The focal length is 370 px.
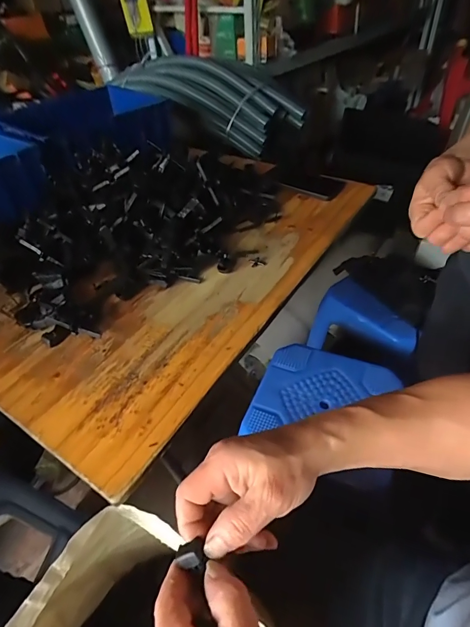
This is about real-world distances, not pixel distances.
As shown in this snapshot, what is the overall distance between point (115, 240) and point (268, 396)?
40.9 centimetres

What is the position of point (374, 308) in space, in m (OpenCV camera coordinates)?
(0.357, -0.014, 0.950)

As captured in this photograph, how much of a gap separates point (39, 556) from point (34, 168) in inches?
37.08

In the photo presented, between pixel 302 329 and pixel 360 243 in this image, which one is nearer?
pixel 302 329

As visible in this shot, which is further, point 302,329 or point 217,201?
point 302,329

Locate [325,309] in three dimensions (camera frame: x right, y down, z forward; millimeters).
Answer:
(255, -12, 1042)

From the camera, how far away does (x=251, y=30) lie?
1.03m

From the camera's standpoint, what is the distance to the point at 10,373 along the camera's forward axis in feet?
1.50

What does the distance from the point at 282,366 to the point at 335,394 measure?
0.12 m

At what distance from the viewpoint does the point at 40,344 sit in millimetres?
489

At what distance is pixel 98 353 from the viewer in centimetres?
47.5

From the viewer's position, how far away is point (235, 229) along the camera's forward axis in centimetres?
67.0

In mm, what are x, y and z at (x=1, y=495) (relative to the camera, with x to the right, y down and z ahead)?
(-462, 360, 734)

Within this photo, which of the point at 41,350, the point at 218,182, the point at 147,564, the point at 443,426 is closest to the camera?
the point at 443,426

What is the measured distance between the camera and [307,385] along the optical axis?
29.83 inches

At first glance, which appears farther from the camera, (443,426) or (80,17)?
(80,17)

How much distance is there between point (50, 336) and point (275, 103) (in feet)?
2.99

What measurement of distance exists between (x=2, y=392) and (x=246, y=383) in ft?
2.82

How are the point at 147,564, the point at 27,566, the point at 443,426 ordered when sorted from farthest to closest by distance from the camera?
the point at 27,566 > the point at 147,564 > the point at 443,426

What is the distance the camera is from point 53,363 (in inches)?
18.46

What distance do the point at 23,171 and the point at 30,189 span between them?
0.099ft

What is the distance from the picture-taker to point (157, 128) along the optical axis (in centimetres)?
82.3

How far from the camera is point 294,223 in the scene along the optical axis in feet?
2.23
